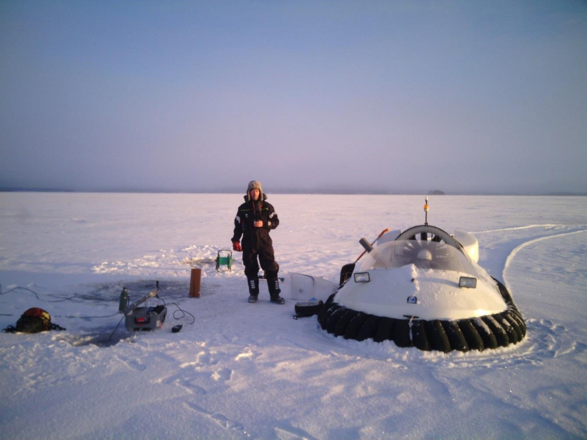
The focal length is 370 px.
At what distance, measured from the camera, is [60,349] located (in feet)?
11.3

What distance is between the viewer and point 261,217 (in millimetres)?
5562

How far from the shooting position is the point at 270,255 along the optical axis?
18.3ft

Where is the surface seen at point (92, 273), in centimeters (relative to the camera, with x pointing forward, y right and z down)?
(693, -377, 100)

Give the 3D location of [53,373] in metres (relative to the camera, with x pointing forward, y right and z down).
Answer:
(2.98, -1.93, 1.23)

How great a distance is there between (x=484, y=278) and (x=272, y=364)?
262cm

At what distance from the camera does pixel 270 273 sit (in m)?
5.59

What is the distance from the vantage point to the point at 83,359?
3.25 metres

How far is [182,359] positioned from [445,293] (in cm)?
254

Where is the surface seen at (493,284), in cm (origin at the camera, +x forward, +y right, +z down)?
(436, 235, 76)

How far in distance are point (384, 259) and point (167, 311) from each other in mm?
2884

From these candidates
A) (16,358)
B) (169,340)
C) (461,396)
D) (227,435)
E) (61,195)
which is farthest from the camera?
(61,195)

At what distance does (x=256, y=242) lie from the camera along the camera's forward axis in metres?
5.53

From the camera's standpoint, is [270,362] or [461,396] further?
[270,362]

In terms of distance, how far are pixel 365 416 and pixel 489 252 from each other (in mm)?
9050

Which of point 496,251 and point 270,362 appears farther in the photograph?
point 496,251

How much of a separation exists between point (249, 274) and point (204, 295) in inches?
31.4

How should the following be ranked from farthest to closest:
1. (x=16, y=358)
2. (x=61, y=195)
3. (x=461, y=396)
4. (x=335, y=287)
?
1. (x=61, y=195)
2. (x=335, y=287)
3. (x=16, y=358)
4. (x=461, y=396)

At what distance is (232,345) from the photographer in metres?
3.67

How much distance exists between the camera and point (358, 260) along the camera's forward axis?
5973 mm

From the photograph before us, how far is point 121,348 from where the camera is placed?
3539 mm

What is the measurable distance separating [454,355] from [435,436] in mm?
1207
